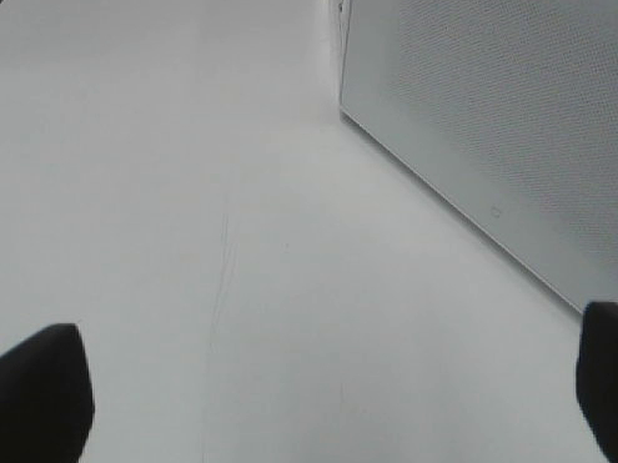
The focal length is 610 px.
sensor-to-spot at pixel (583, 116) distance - 34.4 cm
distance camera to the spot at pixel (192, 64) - 59.5 cm
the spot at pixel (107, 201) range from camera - 48.1 cm
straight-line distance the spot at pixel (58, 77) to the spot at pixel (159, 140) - 12.9 cm
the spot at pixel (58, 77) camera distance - 57.3 cm
